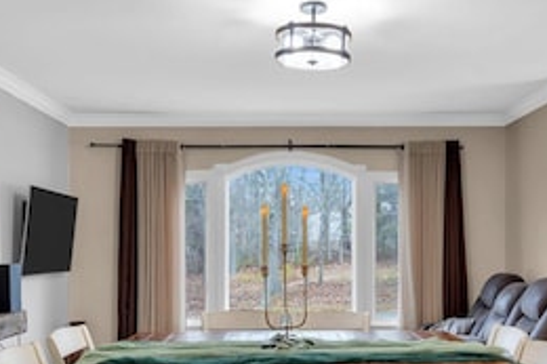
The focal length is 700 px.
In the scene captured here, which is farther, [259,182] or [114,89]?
[259,182]

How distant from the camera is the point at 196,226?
253 inches

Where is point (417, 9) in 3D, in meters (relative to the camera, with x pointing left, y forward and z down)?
(-0.72, 3.55, -0.84)

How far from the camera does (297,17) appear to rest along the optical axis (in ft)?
11.9

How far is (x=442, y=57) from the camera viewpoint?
4.45 m

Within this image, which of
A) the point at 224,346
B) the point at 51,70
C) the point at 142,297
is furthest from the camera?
the point at 142,297

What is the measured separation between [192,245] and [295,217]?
981 millimetres

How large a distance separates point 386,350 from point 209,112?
3.93 metres

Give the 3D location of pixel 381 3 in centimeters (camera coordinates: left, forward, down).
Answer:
(-53, 345, -85)

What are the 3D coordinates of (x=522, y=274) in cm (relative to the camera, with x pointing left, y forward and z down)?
(-209, 576, 78)

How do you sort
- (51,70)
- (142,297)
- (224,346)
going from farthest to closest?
1. (142,297)
2. (51,70)
3. (224,346)

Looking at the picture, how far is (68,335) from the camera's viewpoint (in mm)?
3130

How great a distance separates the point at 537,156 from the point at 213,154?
2.78 m

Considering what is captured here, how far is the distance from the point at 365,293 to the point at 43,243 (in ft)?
9.12

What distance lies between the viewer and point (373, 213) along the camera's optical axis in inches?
250

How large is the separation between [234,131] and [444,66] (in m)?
2.33

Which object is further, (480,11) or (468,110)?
(468,110)

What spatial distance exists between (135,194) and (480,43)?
3353 mm

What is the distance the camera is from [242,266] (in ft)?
21.0

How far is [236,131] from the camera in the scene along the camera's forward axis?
6435 mm

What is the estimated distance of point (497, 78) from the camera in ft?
16.5

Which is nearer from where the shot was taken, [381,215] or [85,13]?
[85,13]

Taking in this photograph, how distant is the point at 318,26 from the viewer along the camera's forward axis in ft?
11.5
